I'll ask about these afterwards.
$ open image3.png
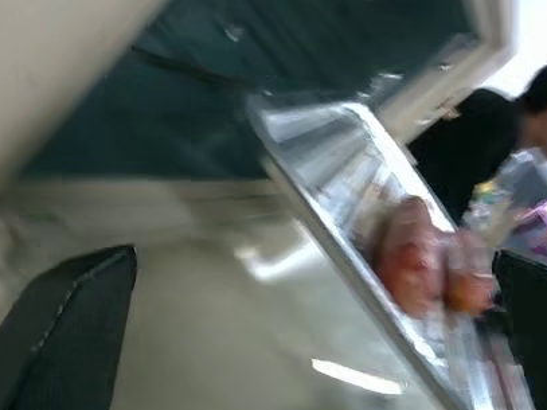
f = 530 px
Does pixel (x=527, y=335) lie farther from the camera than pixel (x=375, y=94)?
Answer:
No.
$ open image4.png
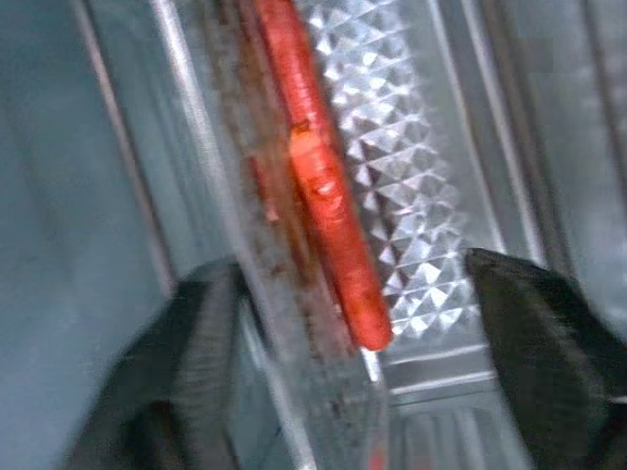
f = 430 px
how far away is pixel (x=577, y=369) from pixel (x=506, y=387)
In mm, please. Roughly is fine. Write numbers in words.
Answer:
Twenty-five millimetres.
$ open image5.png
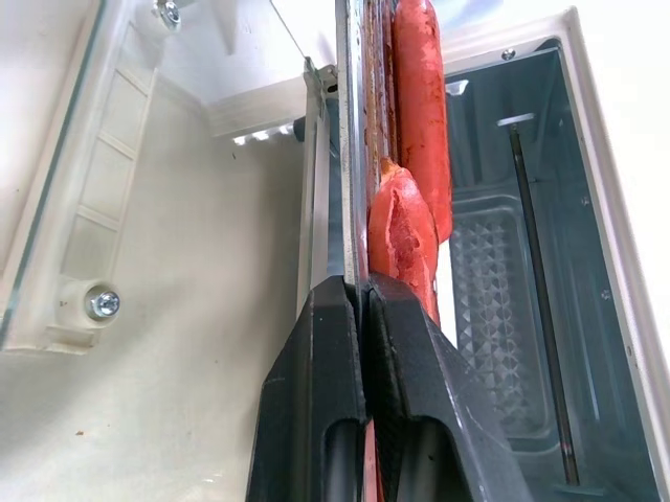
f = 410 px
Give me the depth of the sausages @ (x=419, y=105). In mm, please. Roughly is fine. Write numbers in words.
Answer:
One hundred forty-eight millimetres.
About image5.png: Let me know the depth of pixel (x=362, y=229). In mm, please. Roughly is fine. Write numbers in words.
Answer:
Ninety-seven millimetres.
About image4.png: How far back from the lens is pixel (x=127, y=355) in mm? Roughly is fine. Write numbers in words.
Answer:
Sixty-six millimetres.
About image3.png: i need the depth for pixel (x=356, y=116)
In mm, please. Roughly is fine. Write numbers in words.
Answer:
Three hundred forty-six millimetres.
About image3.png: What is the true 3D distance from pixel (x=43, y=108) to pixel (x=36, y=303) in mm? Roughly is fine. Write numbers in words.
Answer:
Seventy-two millimetres.
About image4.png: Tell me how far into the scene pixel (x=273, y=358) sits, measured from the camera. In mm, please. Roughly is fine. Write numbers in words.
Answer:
Ninety-one millimetres.
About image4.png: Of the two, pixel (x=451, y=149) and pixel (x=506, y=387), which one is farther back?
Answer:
Pixel (x=451, y=149).
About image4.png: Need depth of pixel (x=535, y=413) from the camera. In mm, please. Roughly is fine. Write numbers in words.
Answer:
Seventy-four millimetres.
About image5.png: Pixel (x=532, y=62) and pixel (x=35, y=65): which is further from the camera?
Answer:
Pixel (x=532, y=62).
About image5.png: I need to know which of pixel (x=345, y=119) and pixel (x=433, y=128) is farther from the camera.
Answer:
Pixel (x=433, y=128).
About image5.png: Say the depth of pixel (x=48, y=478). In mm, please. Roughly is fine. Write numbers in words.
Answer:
One hundred thirty-eight millimetres.
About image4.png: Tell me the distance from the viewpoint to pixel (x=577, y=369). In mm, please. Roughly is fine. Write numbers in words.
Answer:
Sixty-two millimetres.
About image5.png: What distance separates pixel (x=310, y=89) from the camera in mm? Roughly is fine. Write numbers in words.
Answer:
Two hundred forty-five millimetres.
